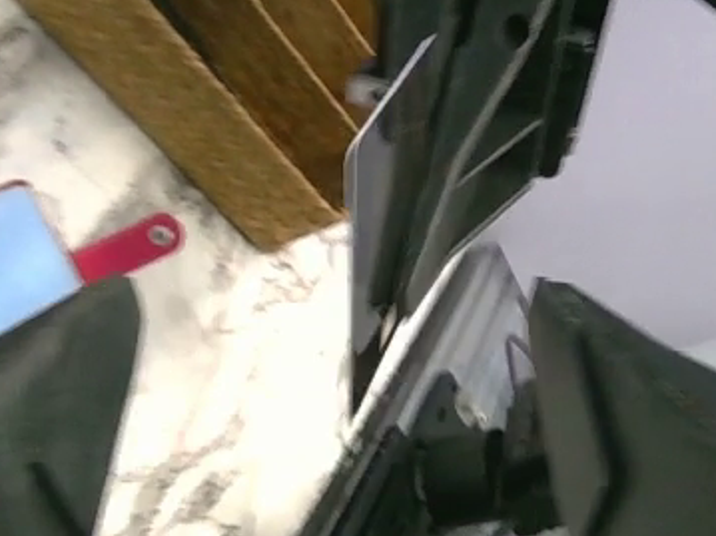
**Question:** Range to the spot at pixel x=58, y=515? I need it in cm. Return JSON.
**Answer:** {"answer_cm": 11}

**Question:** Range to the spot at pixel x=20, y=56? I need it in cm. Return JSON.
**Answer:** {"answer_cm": 38}

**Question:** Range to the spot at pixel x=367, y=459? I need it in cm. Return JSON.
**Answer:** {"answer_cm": 53}

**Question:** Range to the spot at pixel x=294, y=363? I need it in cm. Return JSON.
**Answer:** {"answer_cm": 49}

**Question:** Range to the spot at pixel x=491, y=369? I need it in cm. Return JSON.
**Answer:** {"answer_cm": 73}

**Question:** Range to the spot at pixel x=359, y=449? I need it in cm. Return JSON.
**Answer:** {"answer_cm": 53}

